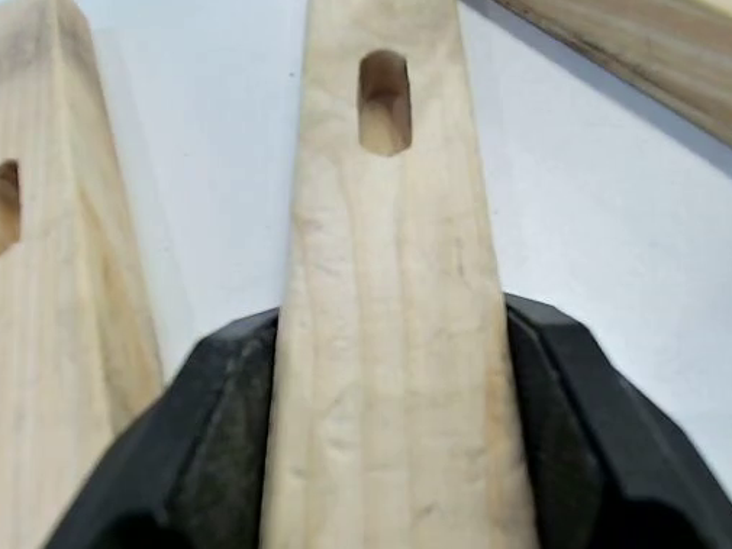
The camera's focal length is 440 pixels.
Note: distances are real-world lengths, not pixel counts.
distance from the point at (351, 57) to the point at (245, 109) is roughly 4.7 cm
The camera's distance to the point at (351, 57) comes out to 10.7 cm.
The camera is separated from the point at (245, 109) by 13.9 cm.
